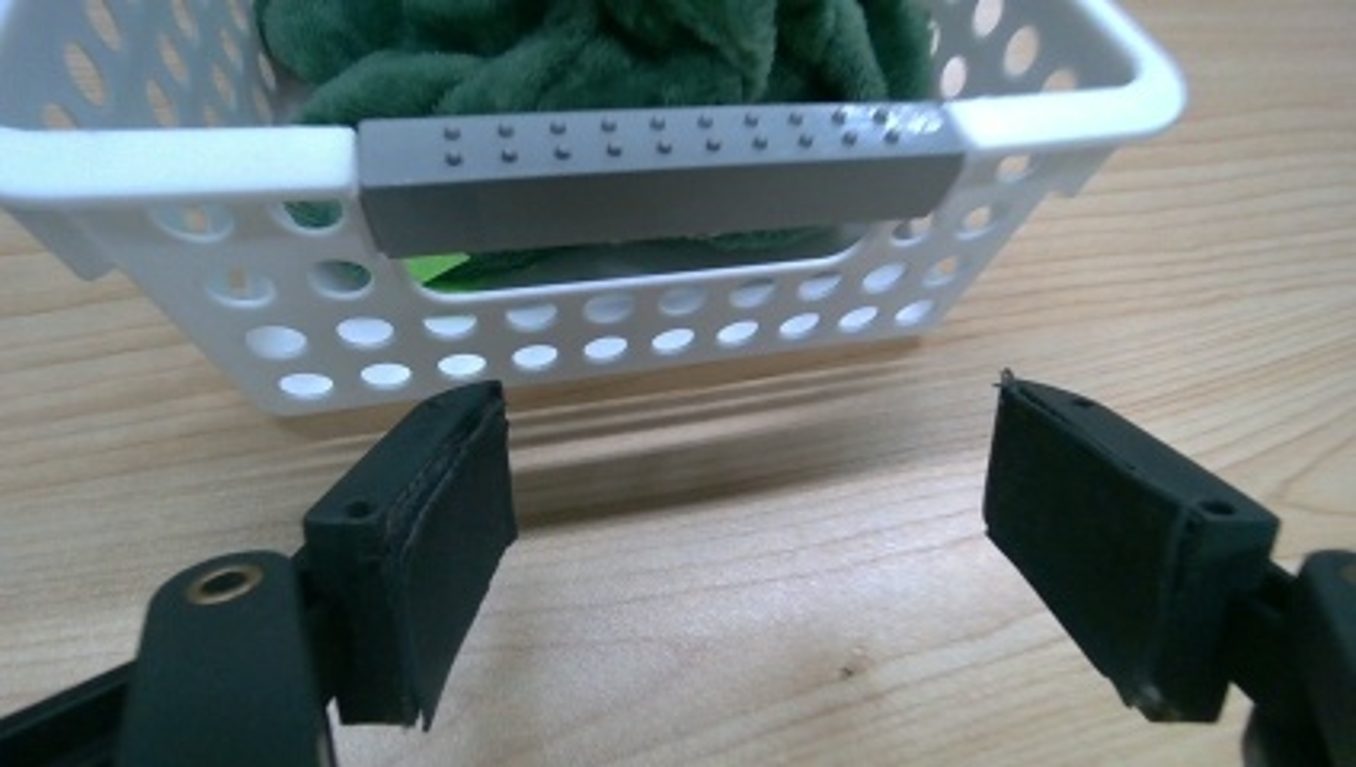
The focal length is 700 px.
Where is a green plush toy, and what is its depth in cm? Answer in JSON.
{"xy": [391, 55], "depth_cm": 14.4}
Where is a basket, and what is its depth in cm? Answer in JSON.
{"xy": [158, 180], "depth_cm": 7.9}
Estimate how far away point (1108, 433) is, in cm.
8.1
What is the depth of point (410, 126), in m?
0.08
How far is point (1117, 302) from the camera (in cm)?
18.7
